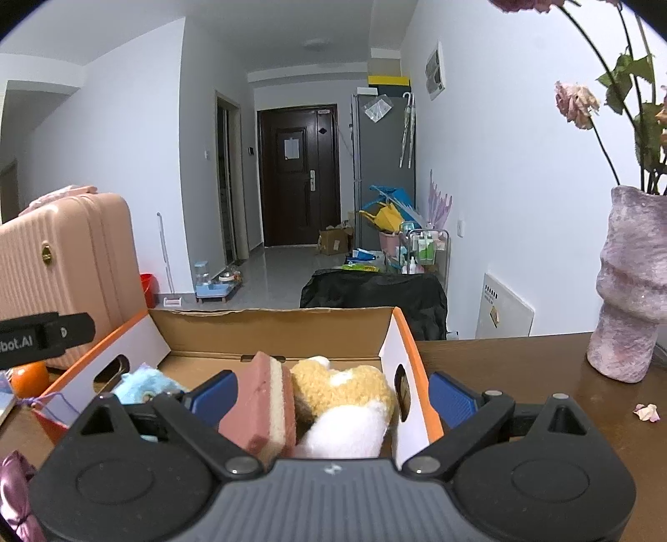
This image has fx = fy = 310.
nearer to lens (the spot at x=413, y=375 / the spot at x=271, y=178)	the spot at x=413, y=375
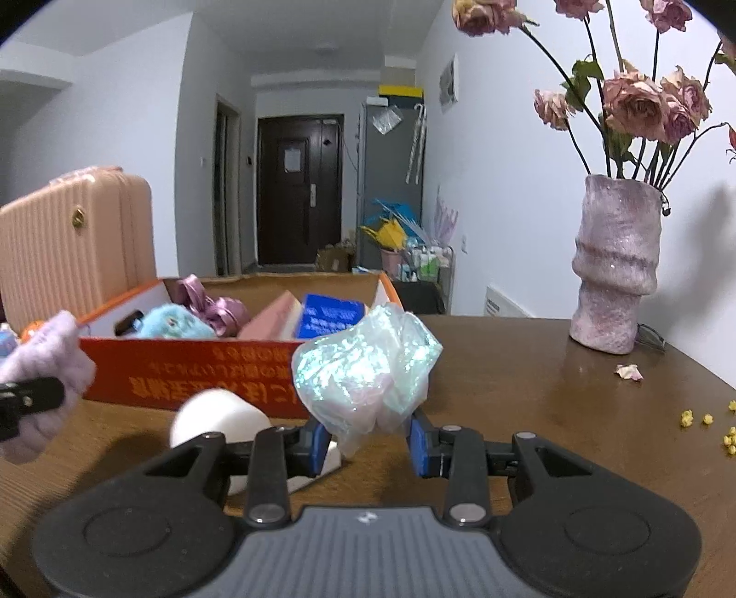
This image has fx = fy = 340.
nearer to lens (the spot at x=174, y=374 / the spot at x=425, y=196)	the spot at x=174, y=374
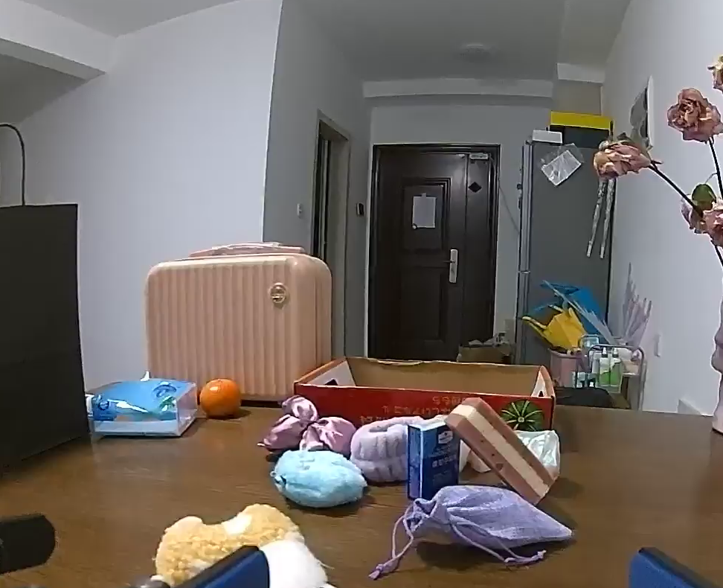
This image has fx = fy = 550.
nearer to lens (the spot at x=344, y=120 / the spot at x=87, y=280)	the spot at x=87, y=280
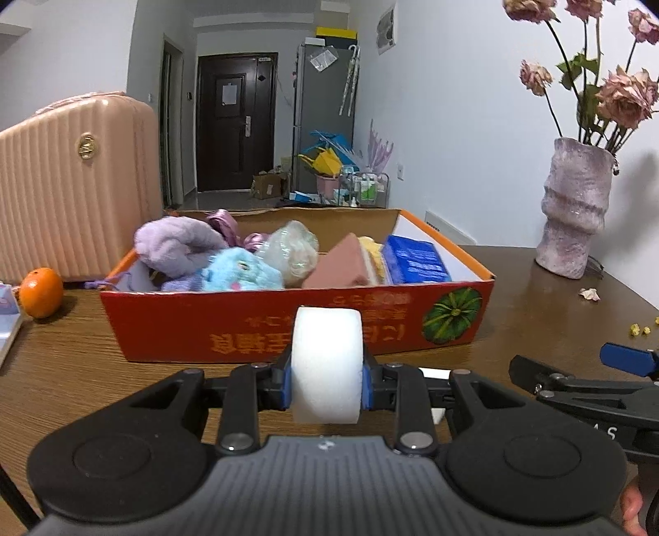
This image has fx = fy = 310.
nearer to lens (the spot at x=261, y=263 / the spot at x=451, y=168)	the spot at x=261, y=263
